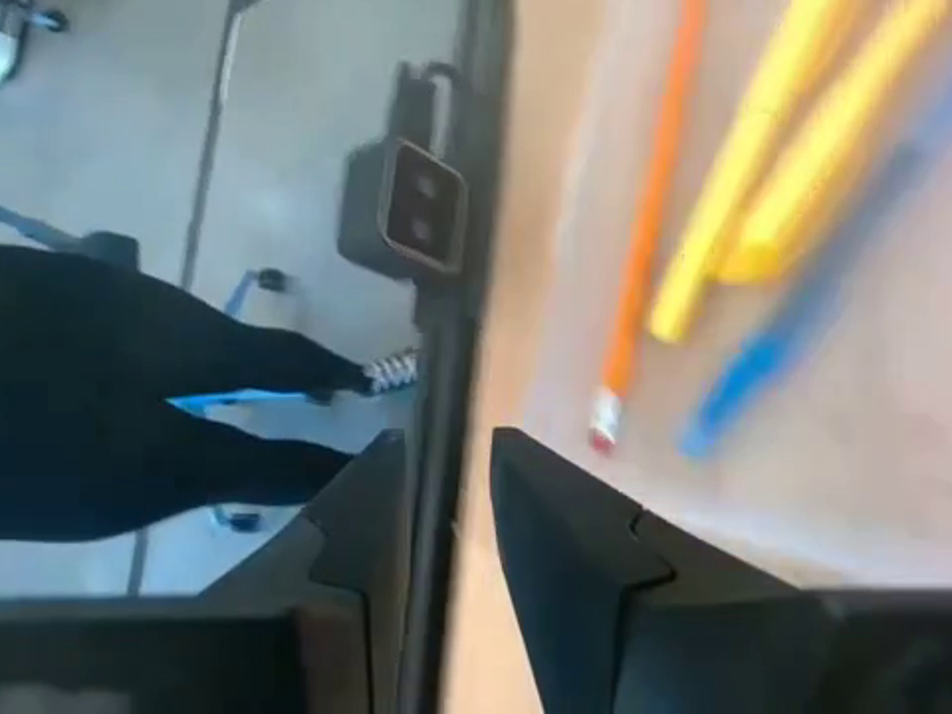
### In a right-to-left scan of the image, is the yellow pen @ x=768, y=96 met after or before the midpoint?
before

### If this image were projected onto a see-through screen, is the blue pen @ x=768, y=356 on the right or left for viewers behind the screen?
left

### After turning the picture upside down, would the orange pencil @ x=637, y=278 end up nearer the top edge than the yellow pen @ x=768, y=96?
yes

